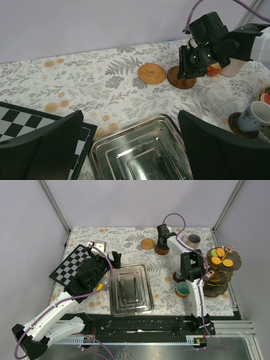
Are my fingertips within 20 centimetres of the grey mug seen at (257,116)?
no
